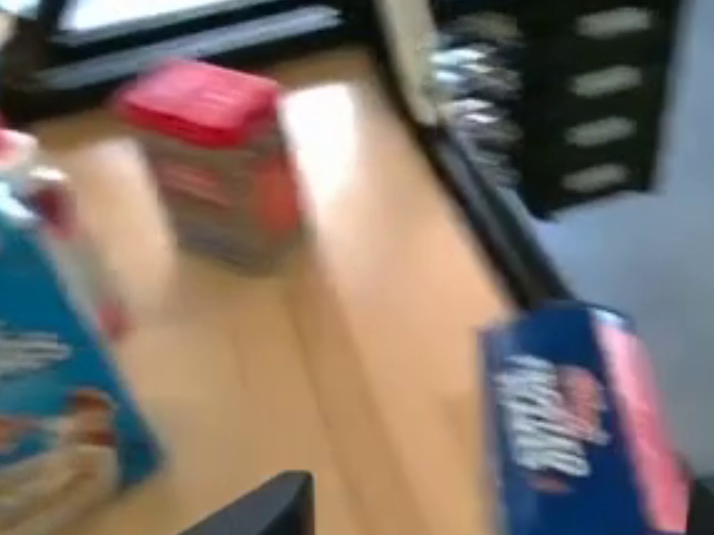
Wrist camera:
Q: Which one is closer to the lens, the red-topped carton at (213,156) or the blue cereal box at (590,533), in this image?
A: It's the blue cereal box.
